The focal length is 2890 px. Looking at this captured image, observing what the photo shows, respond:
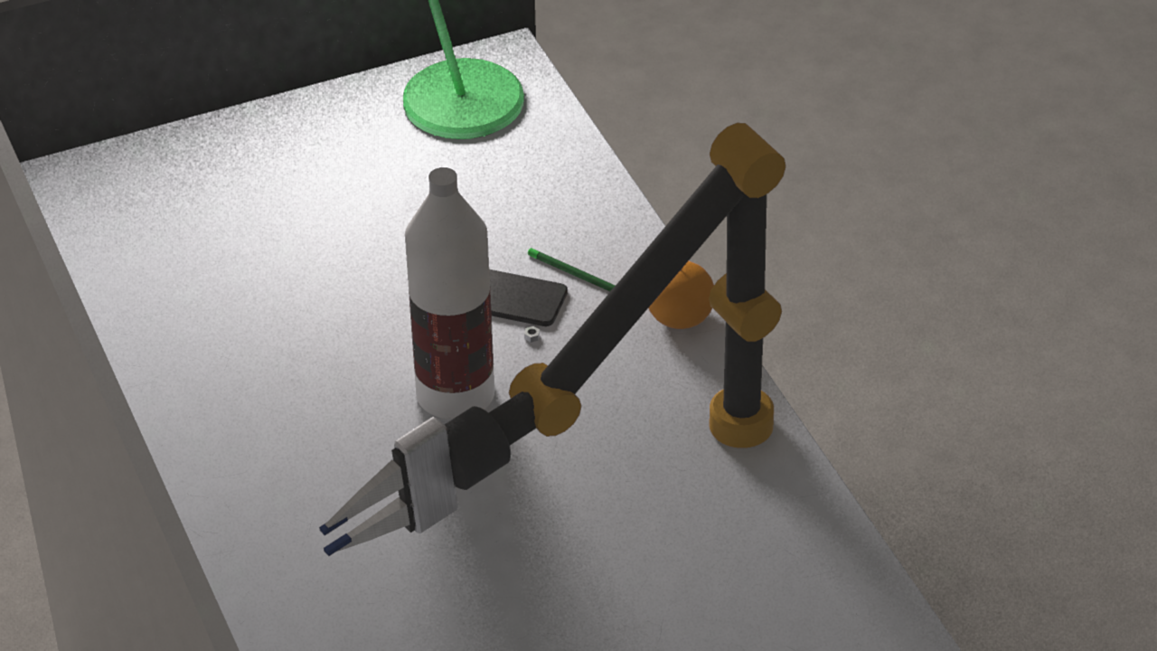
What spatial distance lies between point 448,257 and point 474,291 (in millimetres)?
62

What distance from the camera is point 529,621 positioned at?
9.737ft

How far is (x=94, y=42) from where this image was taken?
136.24 inches

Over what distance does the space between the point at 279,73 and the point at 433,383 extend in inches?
24.43

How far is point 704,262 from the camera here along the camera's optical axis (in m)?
4.809

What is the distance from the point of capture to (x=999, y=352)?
4.639 m

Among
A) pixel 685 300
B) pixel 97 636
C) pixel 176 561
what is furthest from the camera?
pixel 97 636

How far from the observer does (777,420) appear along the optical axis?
317.9 centimetres

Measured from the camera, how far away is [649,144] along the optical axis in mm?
5041

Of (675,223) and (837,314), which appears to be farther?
(837,314)

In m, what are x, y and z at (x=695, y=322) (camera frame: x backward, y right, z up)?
(-3.263, 0.132, 0.004)

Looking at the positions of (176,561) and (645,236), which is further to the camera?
(645,236)

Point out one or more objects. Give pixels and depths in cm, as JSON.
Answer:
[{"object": "bottle", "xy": [449, 301], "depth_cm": 307.0}]

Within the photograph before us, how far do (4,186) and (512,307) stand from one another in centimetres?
59.0

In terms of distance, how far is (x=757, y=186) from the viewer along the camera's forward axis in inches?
114.14

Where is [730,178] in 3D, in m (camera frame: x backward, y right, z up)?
(-2.900, 0.153, 0.147)

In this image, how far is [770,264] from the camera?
15.759ft

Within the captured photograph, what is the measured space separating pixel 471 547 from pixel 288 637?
22.1 cm
